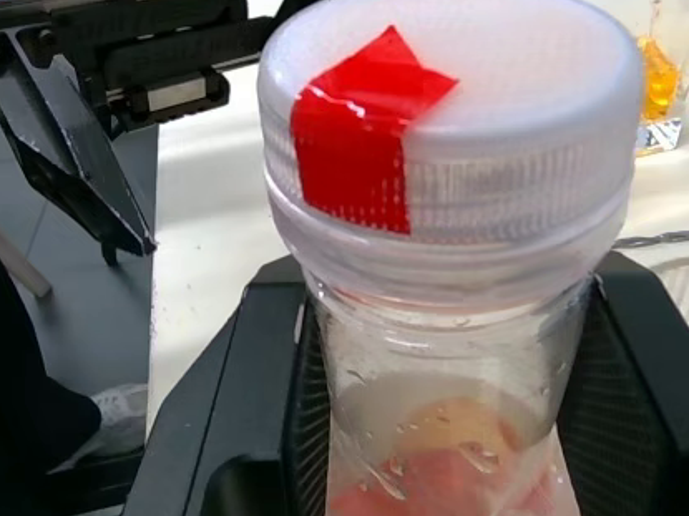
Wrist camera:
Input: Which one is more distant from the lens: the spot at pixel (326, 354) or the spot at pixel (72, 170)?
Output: The spot at pixel (72, 170)
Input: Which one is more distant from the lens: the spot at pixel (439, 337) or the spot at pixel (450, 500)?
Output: The spot at pixel (450, 500)
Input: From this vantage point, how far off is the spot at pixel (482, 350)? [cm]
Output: 6.9 cm
